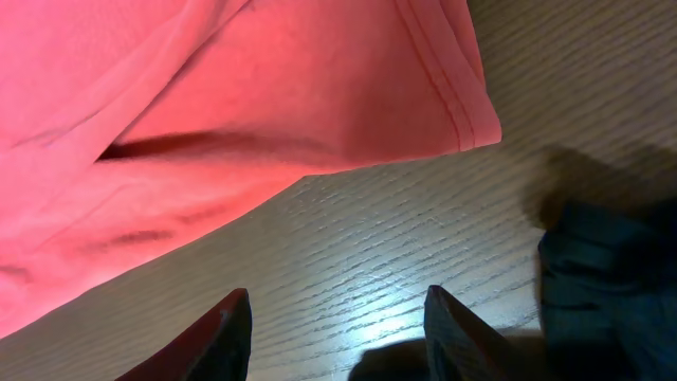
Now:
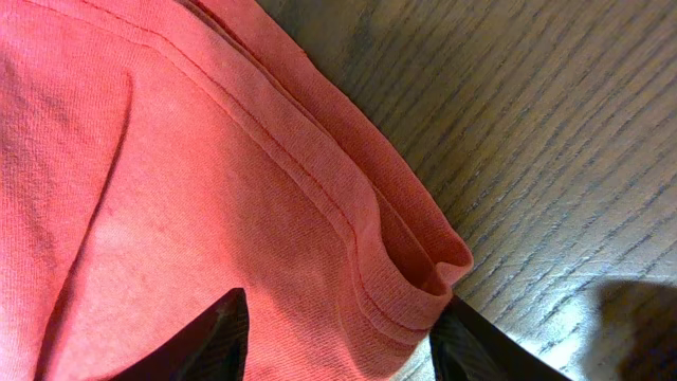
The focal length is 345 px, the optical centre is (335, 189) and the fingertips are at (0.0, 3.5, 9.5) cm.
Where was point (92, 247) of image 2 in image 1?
[224, 33]
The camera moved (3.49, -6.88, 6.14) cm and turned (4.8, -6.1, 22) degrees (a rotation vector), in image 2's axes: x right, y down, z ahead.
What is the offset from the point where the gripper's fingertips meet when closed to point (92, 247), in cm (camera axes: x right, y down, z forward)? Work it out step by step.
Same point in image 1: (224, 33)
Lens distortion: small
With the camera's turn undone = (224, 33) rotated by (-4.8, 6.1, -22) degrees = (224, 113)
Shift in y = 113 - 247 = -134 px
Pixels from centre = 113 - 189 = -76 px
Depth = (focal length * move down - pixels from centre * move ahead) / shift = (345 * (-6.88) - (-76) * 6.14) / (-134) = (-2373.6 - (-466.64)) / (-134) = -1906.96 / (-134) = 14.2 cm
Right of the camera = (x - centre x) * depth / focal length = (92 - 335) * 14.2 / 345 = -10.0 cm
Down from the camera = (y - centre y) * depth / focal length = (247 - 189) * 14.2 / 345 = 2.4 cm
Offset = (right, down, depth) - fingertips = (-10.0, 2.4, 14.2) - (0.0, 3.5, 9.5) = (-10.0, -1.1, 4.7) cm
Would closing now pinch that exact spot? no
